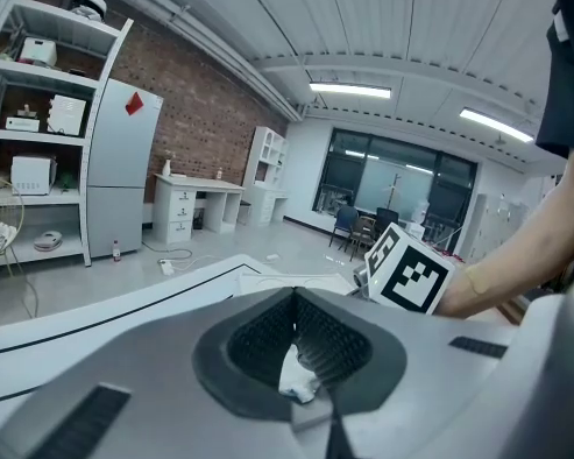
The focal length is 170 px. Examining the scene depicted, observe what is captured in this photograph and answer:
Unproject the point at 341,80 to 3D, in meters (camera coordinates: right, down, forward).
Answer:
(0.910, -2.421, 2.206)

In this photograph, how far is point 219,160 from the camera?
268.9cm

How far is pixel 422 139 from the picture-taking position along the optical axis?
2849 mm

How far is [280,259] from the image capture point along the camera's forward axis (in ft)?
7.89

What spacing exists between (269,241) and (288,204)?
1689 mm

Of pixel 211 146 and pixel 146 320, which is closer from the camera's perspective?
pixel 146 320

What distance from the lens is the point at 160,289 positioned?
0.33 m

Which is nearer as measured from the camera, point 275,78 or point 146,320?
point 146,320

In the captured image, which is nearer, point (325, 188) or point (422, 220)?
point (422, 220)

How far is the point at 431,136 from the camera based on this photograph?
8.807 feet

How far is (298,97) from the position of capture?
3195mm

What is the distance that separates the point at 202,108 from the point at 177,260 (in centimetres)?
206.3

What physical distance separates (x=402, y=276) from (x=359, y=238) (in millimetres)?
3215

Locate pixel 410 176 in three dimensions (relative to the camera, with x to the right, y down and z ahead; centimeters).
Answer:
(281.0, -113.1, 336.8)

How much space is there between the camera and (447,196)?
304.5 centimetres

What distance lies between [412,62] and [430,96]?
32.96 inches

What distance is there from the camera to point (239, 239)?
2.64 metres

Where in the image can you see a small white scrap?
[298, 374]
